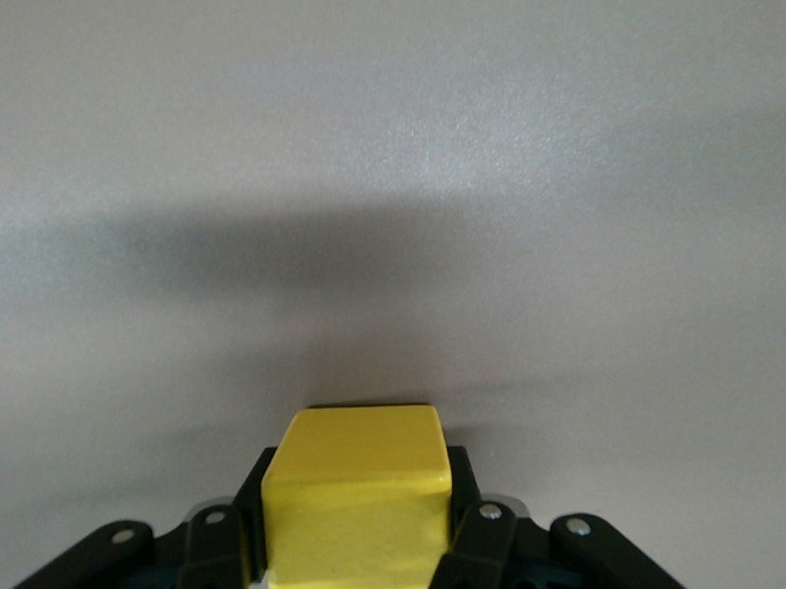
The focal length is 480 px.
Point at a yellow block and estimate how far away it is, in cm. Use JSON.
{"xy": [356, 484], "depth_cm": 11.8}
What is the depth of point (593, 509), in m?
0.171
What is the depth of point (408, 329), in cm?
15.7
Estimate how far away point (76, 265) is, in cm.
15.1
